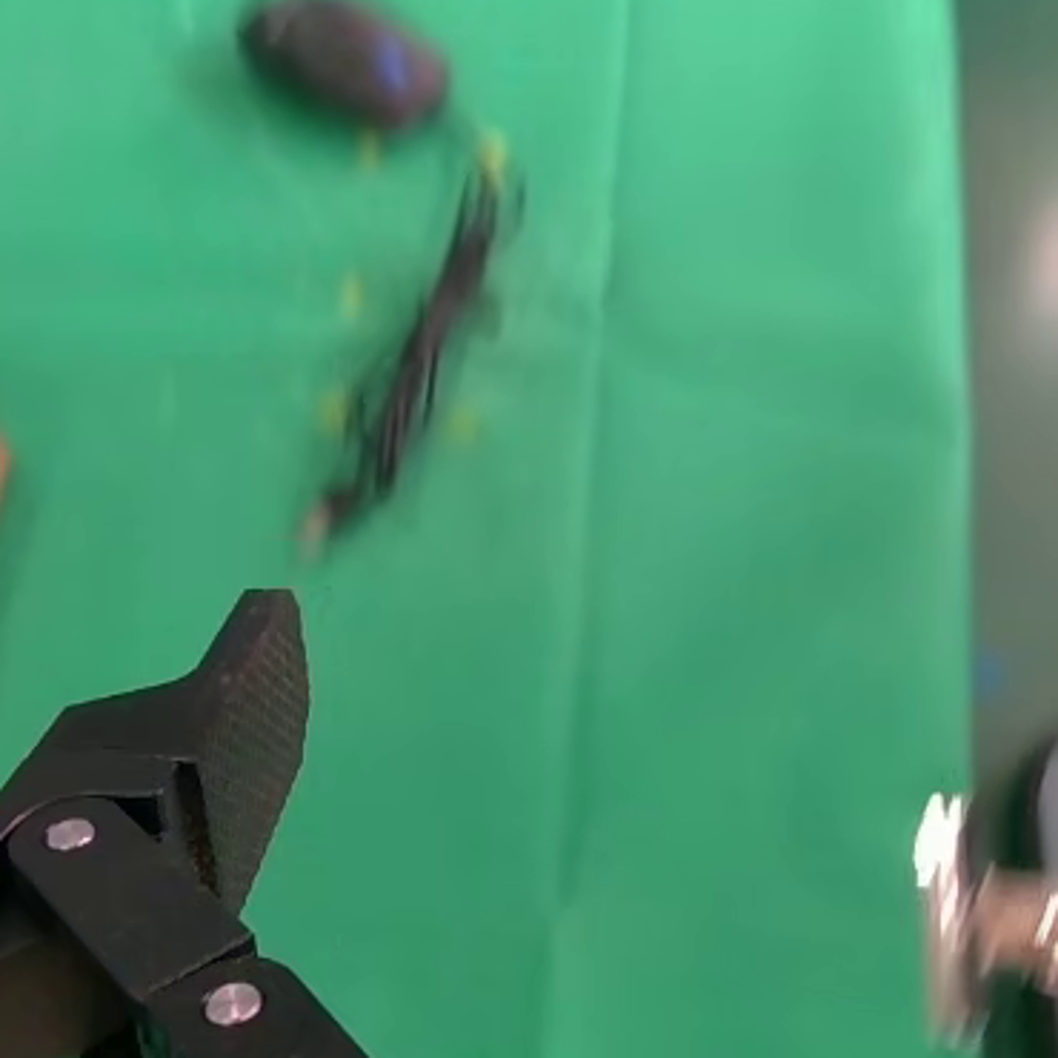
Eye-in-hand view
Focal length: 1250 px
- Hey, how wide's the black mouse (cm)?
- 5.6 centimeters
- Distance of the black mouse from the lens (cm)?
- 60.5 centimeters
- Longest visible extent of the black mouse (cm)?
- 10.6 centimeters
